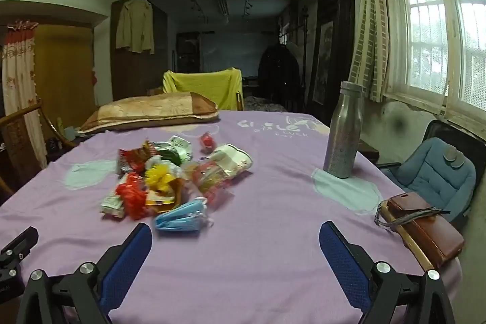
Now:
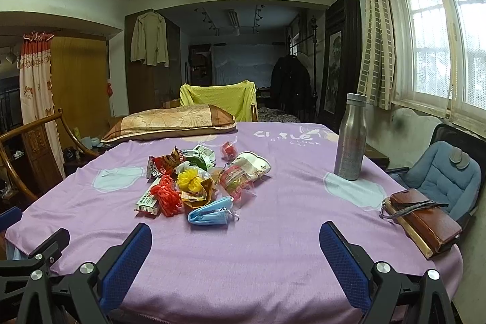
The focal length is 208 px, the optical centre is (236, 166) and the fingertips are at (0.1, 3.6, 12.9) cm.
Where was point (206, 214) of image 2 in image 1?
[174, 220]
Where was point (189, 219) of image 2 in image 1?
[155, 224]
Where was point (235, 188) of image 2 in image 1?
[209, 188]
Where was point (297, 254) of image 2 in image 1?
[278, 270]
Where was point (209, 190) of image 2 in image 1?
[177, 191]
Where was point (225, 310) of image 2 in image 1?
out of view
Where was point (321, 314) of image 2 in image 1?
out of view
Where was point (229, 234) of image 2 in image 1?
[201, 243]
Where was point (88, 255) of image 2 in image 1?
[48, 263]
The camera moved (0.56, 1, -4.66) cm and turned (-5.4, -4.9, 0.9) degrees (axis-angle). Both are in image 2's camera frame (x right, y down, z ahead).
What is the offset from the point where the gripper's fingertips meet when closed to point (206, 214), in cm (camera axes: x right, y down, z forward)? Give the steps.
Match in image 1: (174, 220)
Lens distortion: too large to triangulate
Depth ≈ 31.9 cm
Right of the camera ≈ -4.7 cm
Down from the camera ≈ 7.7 cm
Offset = (right, down, depth) - fingertips = (-4.7, 7.7, 31.9) - (0.1, 3.6, 12.9) = (-4.8, 4.1, 19.0) cm
If I closed now, would that point be between the fingertips? no
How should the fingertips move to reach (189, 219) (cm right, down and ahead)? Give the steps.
Match in image 1: (155, 224)
Lens distortion: too large to triangulate
Depth ≈ 31.4 cm
Right of the camera ≈ -7.5 cm
Down from the camera ≈ 8.4 cm
Offset = (right, down, depth) - fingertips = (-7.5, 8.4, 31.4) - (0.1, 3.6, 12.9) = (-7.6, 4.8, 18.5) cm
If I closed now, would that point be between the fingertips? no
